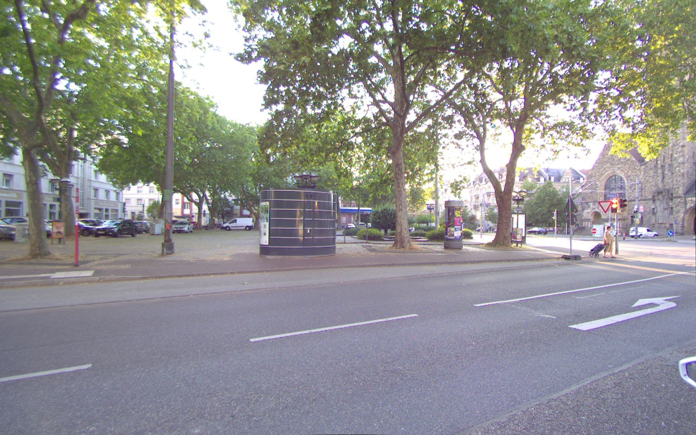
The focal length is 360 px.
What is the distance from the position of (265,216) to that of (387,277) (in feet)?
20.3

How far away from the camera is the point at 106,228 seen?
28.5 m

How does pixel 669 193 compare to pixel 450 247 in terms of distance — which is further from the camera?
pixel 669 193

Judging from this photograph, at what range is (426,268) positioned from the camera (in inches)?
494

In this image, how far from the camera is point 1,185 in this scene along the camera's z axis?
42.1 m

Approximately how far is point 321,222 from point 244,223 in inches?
1708

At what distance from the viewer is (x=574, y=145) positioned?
25157 millimetres

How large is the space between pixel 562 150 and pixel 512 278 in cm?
2092

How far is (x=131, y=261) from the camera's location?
1226 centimetres

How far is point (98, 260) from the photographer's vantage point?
40.4 ft

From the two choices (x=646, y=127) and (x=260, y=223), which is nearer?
(x=260, y=223)

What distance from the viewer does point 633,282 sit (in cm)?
929

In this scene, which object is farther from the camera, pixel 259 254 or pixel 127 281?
pixel 259 254

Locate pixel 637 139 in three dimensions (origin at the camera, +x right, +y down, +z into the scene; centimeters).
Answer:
(1673, -454, 2079)

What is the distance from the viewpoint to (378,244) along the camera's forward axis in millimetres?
19895

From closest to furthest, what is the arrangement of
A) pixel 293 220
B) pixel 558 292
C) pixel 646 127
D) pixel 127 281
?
pixel 558 292 < pixel 127 281 < pixel 293 220 < pixel 646 127

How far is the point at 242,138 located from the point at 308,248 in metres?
28.2

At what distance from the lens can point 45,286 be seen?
28.1 ft

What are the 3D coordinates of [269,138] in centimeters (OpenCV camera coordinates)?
(-492, -473, 2159)

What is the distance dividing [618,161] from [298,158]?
75.0 m

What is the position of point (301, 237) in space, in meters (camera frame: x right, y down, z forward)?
(-2.01, 0.68, 14.63)

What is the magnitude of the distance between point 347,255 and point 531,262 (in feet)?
25.6

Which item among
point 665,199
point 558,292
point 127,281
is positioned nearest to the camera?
point 558,292
